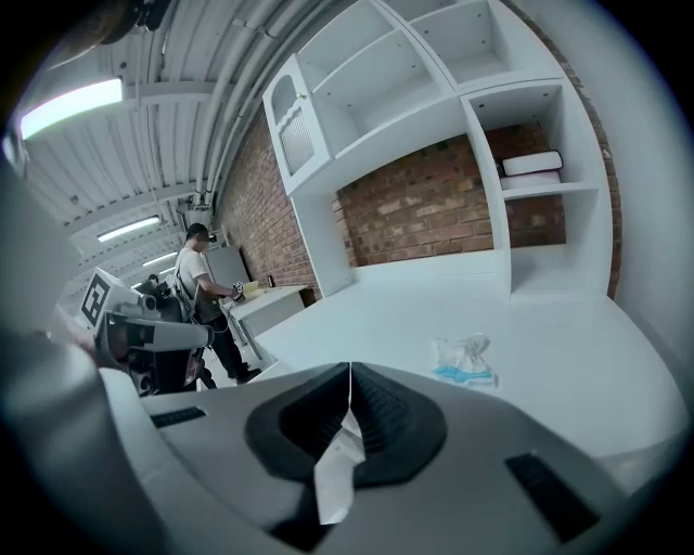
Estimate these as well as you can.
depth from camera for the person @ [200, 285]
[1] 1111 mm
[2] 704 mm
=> 1
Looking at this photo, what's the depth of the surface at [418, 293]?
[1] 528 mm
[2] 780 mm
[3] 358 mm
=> 1
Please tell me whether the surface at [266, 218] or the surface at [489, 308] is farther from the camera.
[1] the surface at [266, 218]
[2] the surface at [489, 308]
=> 1
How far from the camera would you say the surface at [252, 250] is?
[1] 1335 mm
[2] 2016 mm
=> 2
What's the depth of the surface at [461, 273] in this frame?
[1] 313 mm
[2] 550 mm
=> 2
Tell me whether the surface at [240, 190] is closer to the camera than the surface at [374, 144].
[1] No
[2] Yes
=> 1
